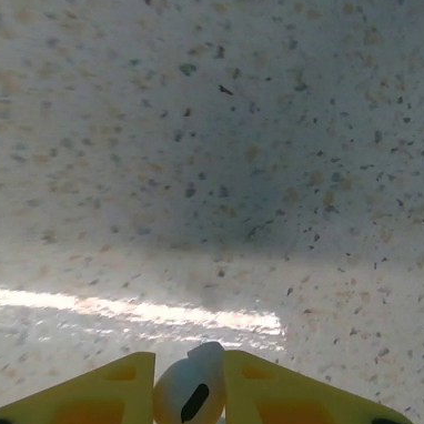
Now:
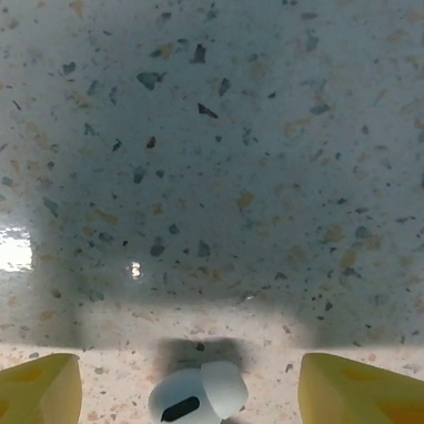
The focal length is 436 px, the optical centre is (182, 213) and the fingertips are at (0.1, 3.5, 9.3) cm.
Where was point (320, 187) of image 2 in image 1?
[304, 142]
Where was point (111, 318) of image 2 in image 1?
[154, 249]
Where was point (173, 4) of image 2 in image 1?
[203, 21]
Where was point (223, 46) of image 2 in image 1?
[235, 46]
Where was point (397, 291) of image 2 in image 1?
[367, 224]
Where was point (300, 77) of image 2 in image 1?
[286, 66]
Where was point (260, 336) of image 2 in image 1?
[266, 264]
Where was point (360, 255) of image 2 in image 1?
[337, 195]
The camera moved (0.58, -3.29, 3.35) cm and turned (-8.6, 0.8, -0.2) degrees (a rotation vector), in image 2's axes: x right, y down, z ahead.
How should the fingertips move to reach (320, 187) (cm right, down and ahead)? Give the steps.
Same point in image 1: (304, 142)
Lens distortion: small
Corrected for the turn = (304, 142) rotated by (8.6, -0.8, 0.2) degrees = (302, 73)
Shift in y = 73 - 187 = -114 px
Pixels from centre = 73 - 213 = -140 px
Depth = (focal length · move down - pixels from centre · move ahead) / shift = (436 · (-3.29) - (-140) · 3.35) / (-114) = (-1434.44 - (-469)) / (-114) = -965.44 / (-114) = 8.5 cm
Right of the camera = (x - centre x) · depth / focal length = (320 - 182) · 8.5 / 436 = 2.7 cm
Down from the camera = (y - centre y) · depth / focal length = (187 - 213) · 8.5 / 436 = -0.5 cm
From the fingertips = (right, down, depth) - fingertips = (2.7, -0.5, 8.5) - (0.1, 3.5, 9.3) = (2.6, -4.0, -0.8) cm
Between the fingers? no
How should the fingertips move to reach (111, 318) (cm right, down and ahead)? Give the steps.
Same point in image 1: (154, 249)
Lens distortion: small
Corrected for the turn = (154, 249) rotated by (8.6, -0.8, 0.2) degrees = (148, 183)
Shift in y = 183 - 318 = -135 px
Pixels from centre = 183 - 213 = -30 px
Depth = (focal length · move down - pixels from centre · move ahead) / shift = (436 · (-3.29) - (-30) · 3.35) / (-135) = (-1434.44 - (-100.5)) / (-135) = -1333.94 / (-135) = 9.9 cm
Right of the camera = (x - centre x) · depth / focal length = (111 - 182) · 9.9 / 436 = -1.6 cm
Down from the camera = (y - centre y) · depth / focal length = (318 - 213) · 9.9 / 436 = 2.4 cm
From the fingertips = (right, down, depth) - fingertips = (-1.6, 2.4, 9.9) - (0.1, 3.5, 9.3) = (-1.7, -1.1, 0.6) cm
Between the fingers? maybe
